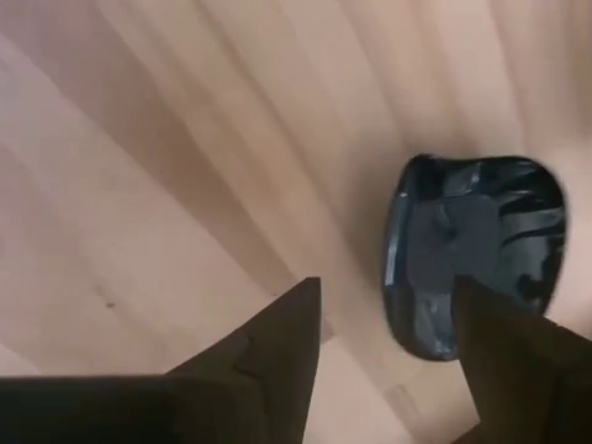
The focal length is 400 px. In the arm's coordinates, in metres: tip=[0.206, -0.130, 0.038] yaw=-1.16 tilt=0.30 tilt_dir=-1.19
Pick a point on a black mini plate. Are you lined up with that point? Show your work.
Black mini plate: at (476, 217)
Going straight down, the gripper lands at: (336, 221)
Offset right in the image ≈ 0.053 m
Offset up in the image ≈ 0.003 m
Image right, in the arm's axes = (cos(yaw), sin(yaw)) = (cos(-1.16), sin(-1.16)) = (0.399, -0.917)
Image up, in the arm's axes = (-sin(yaw), cos(yaw)) = (0.917, 0.399)
Move = offset right × image right + offset up × image up = 0.053 × (0.399, -0.917) + 0.003 × (0.917, 0.399) = (0.024, -0.047) m
Target = tip + move = (0.206, -0.130) + (0.024, -0.047) = (0.230, -0.177) m
Length of the move = √(0.024² + (-0.047)²) = 0.053 m
Lined up (within 0.02 m)? 0.053 ≥ 0.02, so no
